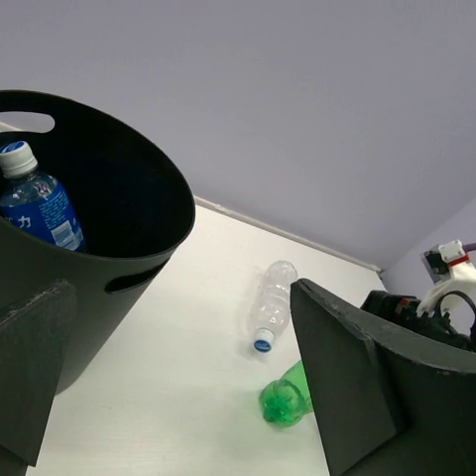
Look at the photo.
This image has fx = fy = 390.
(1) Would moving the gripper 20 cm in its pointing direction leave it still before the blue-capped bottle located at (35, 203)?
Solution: No.
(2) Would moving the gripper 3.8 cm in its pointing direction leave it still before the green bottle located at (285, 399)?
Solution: Yes.
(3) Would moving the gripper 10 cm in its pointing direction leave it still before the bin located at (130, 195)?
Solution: Yes.
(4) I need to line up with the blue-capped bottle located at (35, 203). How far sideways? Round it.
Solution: The horizontal offset in the image from the tool tip to the blue-capped bottle located at (35, 203) is 6 in left.
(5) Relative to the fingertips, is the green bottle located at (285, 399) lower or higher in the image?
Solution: In the image, the green bottle located at (285, 399) appears lower than the fingertips.
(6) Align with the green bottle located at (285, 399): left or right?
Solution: The lateral correction needed for the green bottle located at (285, 399) is to the right.
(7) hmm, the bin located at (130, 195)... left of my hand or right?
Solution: Compared with the jaws, the bin located at (130, 195) is off to the left.
